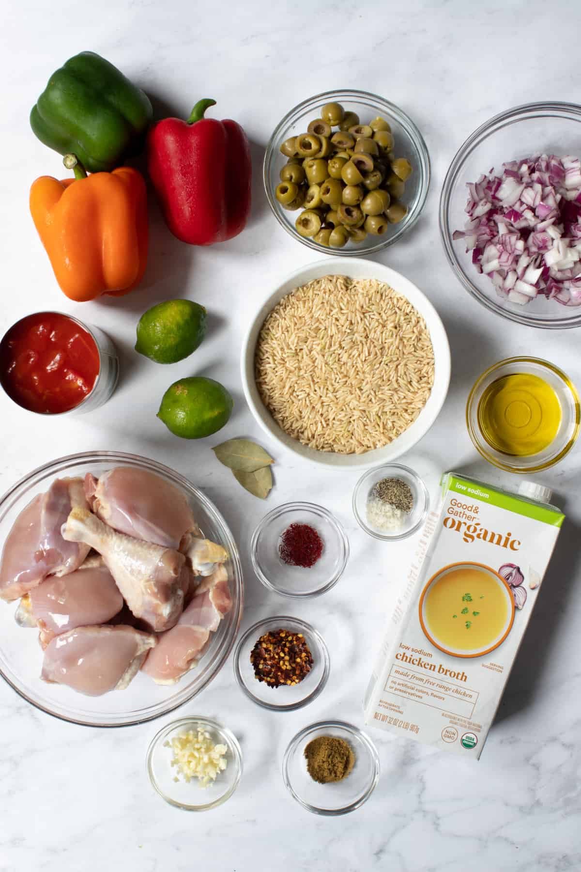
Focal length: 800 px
I'd like the real length of the chicken broth carton, please. Use m. Tell me briefly.
It measures roughly 0.198m.

What gripper opening do I need for the orange bell pepper at (92, 229) (m)? Tell me briefly.
Maybe 0.076m.

I'm about to grab the chicken broth carton. How wide is it (m)? Tell me briefly.
Best guess: 0.090m.

Set the gripper width for the glass bowl of green olives at (346, 173): how wide is it (m)? Tell me briefly.
I'd say 0.118m.

is the white bowl of rice at (346, 363) thinner than 0.063m across
no

the clear glass bowl at (366, 113) how wide
Use m. Tell me briefly.
Something like 0.122m.

Before I do anything, I need to know how wide the white ceramic bowl at (439, 358) is. Use m. Tell me briefly.
That'd be about 0.152m.

